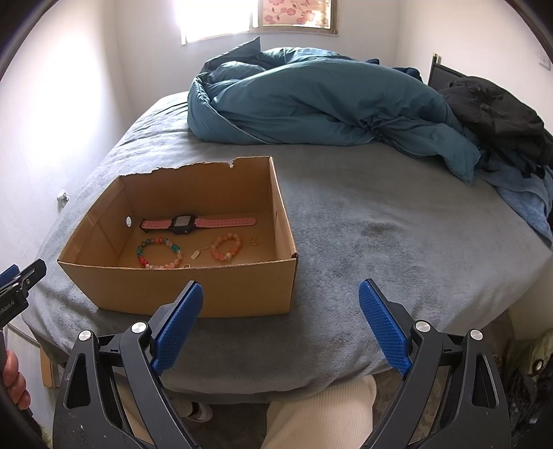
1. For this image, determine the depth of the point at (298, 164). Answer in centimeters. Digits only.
53.3
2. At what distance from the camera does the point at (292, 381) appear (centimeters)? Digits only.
19.0
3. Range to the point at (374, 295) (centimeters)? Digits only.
9.5
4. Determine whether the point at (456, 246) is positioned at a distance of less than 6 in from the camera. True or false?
false
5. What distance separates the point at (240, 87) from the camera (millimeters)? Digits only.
539
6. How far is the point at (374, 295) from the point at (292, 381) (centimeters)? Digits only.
16.9
